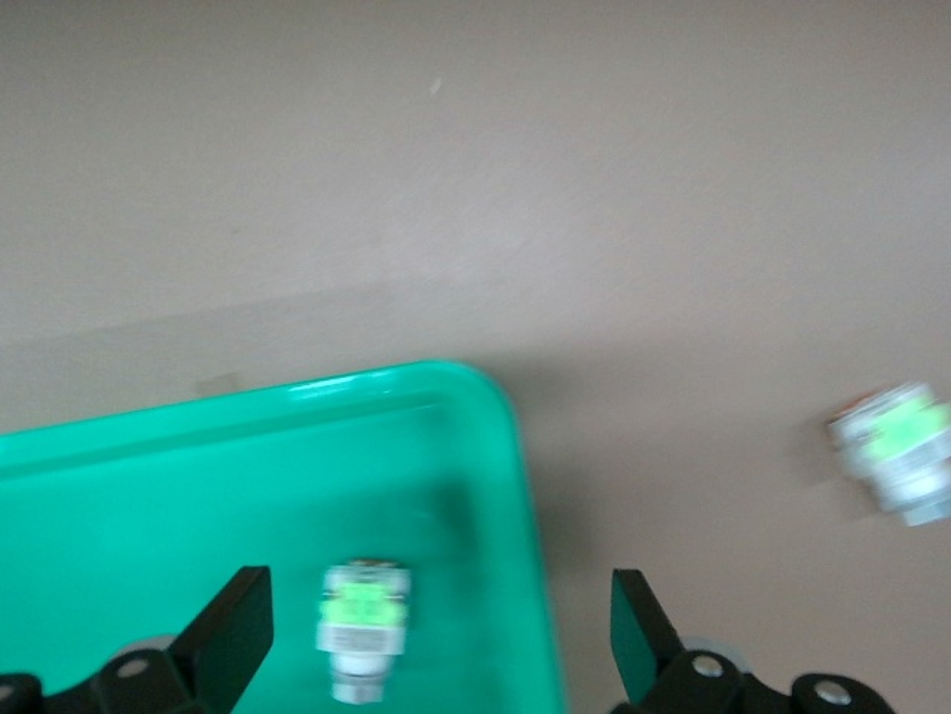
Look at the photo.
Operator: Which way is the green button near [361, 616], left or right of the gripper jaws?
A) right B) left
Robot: B)
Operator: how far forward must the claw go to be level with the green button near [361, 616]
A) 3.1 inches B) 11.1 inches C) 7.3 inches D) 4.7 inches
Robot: D)
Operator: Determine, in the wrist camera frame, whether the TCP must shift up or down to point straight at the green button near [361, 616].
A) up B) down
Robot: B)
